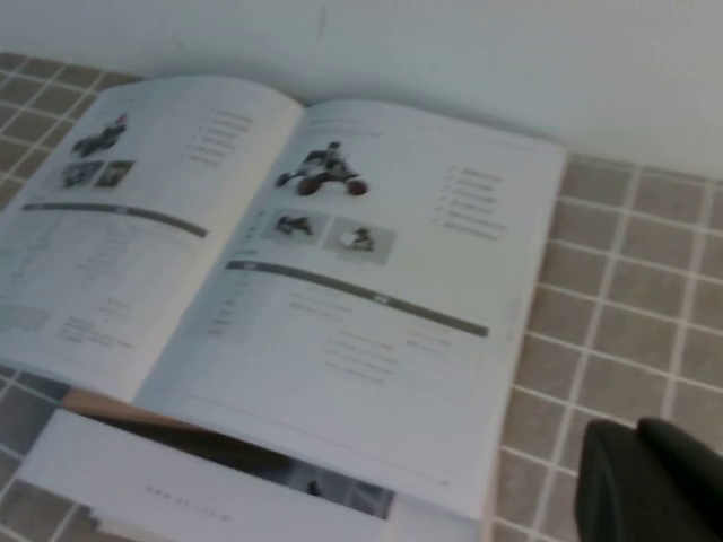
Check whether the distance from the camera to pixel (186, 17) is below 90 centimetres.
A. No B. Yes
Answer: B
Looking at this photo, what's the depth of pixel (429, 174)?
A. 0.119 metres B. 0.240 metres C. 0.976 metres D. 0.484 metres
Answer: D
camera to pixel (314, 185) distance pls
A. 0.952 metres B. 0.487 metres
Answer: B
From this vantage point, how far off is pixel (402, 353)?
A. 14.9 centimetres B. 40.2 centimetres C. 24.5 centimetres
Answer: B
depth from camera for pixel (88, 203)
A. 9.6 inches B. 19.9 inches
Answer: B
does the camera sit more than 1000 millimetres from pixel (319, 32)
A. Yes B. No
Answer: B
